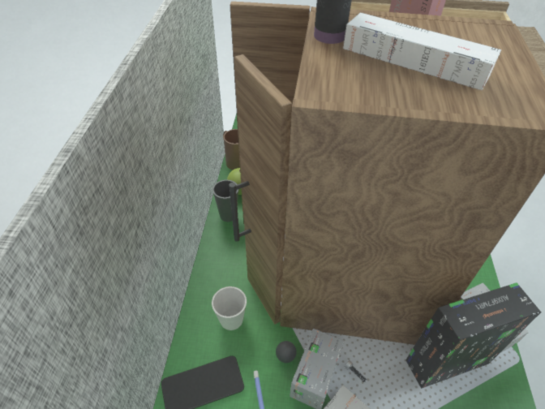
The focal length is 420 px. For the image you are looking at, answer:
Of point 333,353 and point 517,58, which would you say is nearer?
point 517,58

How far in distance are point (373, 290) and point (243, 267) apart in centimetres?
36.2

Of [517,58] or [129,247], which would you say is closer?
[517,58]

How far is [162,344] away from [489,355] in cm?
86.6

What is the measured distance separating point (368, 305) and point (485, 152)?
15.62 inches

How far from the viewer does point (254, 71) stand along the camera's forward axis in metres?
0.54

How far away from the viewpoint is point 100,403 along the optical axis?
848 mm

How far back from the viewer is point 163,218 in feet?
3.73

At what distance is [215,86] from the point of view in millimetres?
1622

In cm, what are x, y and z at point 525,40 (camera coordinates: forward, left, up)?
(85.7, -52.1, 33.8)

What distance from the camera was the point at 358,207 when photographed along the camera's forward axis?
602 mm

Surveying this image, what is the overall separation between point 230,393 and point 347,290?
0.30 metres

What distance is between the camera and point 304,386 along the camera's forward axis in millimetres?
755

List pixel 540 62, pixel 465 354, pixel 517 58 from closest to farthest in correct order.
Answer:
pixel 517 58
pixel 465 354
pixel 540 62

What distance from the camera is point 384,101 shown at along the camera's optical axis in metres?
0.50

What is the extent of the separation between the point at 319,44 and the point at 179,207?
2.649 feet

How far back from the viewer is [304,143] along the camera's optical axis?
529 mm

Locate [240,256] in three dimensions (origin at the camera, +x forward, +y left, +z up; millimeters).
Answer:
(1037, 80, -128)

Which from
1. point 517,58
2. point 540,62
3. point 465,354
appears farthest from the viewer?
point 540,62

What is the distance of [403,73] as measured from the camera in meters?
0.55

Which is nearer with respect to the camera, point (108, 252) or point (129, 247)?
point (108, 252)

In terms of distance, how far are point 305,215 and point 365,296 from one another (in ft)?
0.80

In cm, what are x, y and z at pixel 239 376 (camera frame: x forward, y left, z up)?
(83.2, 6.6, -34.2)
